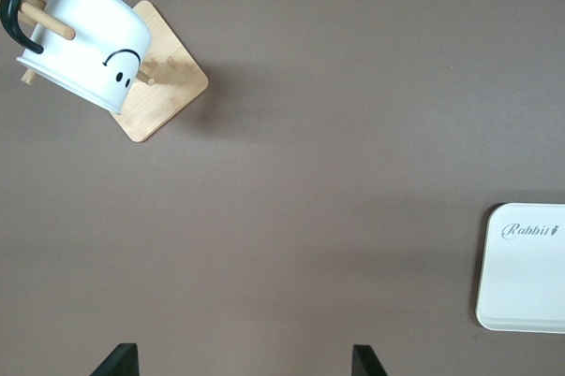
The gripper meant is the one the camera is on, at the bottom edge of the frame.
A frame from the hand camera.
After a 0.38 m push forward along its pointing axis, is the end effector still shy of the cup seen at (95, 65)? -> no
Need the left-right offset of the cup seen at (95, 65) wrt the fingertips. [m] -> 0.142 m left
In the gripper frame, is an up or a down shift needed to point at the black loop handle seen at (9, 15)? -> up
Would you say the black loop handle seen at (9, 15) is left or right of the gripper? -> left
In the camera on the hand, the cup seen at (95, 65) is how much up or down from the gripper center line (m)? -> 0.191 m up
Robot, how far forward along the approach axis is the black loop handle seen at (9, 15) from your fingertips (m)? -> 0.132 m
